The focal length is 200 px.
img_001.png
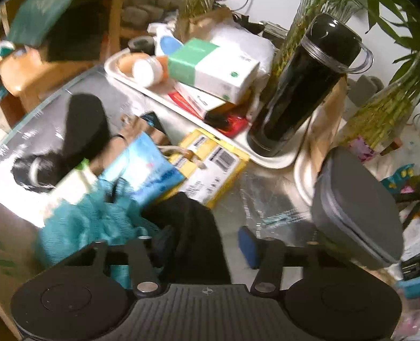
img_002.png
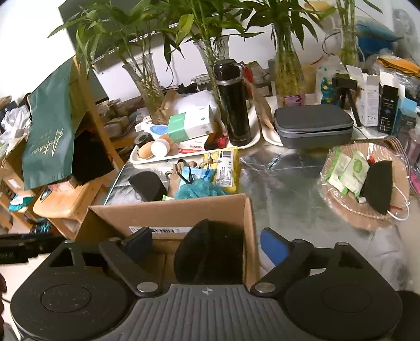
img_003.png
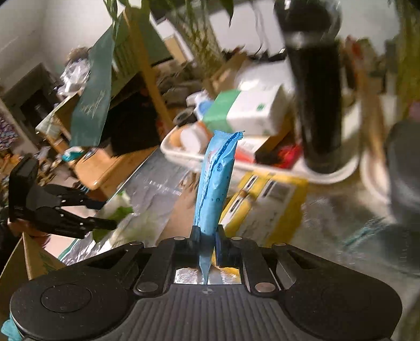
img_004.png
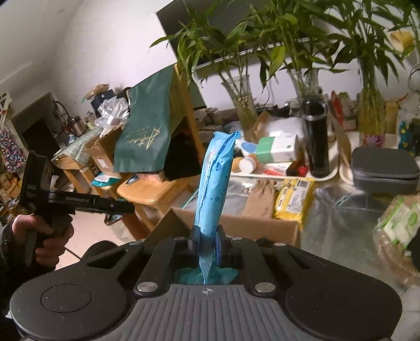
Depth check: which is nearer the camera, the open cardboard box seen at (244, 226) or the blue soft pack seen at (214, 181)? blue soft pack
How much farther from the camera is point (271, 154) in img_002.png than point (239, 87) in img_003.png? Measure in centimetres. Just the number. 11.6
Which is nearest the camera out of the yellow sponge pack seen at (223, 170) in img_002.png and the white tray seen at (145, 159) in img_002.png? yellow sponge pack
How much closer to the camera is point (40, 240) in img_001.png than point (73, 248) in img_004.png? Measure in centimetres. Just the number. 141.8
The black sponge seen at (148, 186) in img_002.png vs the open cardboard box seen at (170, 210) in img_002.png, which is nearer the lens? open cardboard box
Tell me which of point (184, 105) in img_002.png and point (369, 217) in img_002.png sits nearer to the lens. point (369, 217) in img_002.png
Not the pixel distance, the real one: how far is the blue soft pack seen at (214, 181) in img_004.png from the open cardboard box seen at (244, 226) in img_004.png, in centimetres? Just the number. 24.3
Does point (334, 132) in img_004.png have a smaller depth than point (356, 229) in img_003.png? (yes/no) No
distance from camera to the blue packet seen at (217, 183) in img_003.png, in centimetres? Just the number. 9.9
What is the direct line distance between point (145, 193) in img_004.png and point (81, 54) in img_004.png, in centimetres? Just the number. 226.7
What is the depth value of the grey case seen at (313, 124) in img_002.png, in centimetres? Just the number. 42.6
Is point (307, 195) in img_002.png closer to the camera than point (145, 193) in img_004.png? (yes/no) Yes
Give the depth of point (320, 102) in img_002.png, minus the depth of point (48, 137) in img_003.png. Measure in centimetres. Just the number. -54.3
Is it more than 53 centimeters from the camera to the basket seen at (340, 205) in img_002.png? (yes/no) No
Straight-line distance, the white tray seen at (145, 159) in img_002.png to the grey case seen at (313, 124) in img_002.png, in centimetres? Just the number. 50.8
